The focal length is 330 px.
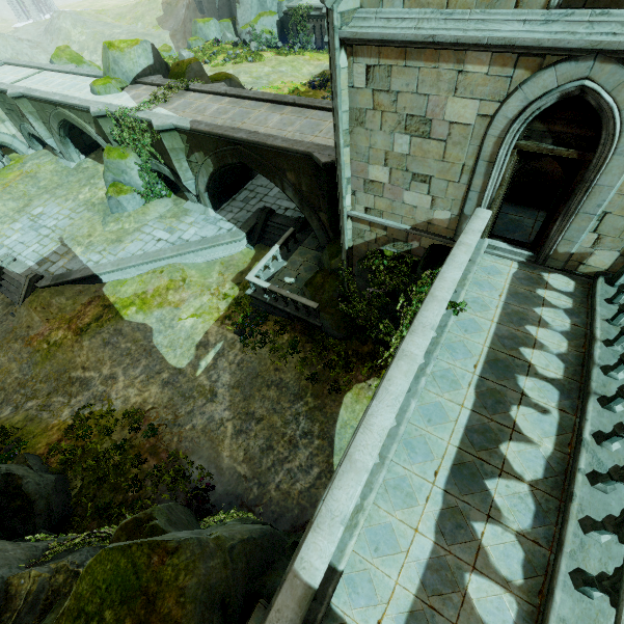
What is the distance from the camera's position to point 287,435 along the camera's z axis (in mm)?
12512

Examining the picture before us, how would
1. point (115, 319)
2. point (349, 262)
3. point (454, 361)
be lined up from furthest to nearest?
point (115, 319) → point (349, 262) → point (454, 361)

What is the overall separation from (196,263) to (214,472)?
1086 centimetres

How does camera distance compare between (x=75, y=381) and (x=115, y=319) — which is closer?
(x=75, y=381)

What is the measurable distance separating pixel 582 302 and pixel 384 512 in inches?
252

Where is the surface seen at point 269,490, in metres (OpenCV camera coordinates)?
(-1.47, 6.17, 11.62)

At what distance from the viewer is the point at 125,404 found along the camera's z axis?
14098 mm

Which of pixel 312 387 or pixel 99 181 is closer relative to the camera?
pixel 312 387

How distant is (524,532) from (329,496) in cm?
310

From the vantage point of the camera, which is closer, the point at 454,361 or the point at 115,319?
the point at 454,361

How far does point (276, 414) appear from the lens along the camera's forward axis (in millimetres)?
12995

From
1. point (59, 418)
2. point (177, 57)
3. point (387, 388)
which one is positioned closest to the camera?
point (387, 388)

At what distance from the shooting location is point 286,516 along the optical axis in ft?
36.5

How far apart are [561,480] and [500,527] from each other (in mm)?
1245

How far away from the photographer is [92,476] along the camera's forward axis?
1232 centimetres

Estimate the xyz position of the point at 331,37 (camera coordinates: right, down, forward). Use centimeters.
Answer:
(43, -591, 705)

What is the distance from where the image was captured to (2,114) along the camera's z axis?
2516 cm

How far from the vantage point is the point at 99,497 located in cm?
1196

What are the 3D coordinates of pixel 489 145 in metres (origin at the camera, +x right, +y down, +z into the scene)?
(3.75, -3.51, 6.92)

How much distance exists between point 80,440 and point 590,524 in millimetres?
15567

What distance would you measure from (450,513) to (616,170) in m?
6.81

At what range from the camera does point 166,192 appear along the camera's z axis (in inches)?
824

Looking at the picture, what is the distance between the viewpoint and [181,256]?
18.0m
